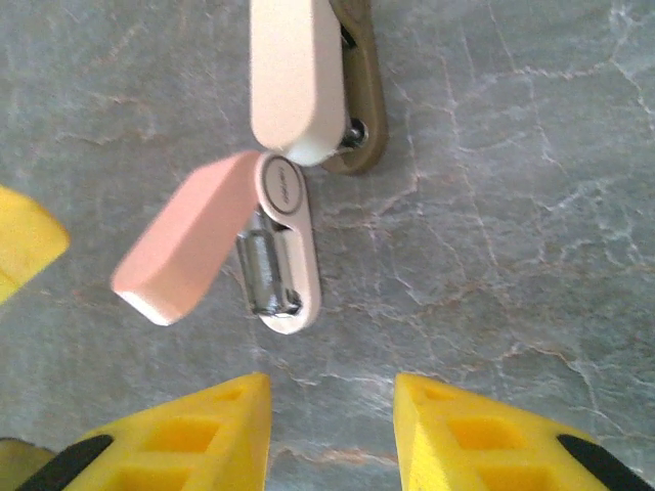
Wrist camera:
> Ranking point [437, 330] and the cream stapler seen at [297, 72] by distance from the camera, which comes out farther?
Point [437, 330].
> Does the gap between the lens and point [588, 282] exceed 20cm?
No.
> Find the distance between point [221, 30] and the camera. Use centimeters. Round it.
17cm.
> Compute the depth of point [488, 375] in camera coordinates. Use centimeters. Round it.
12cm.
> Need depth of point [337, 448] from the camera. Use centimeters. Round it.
15cm.
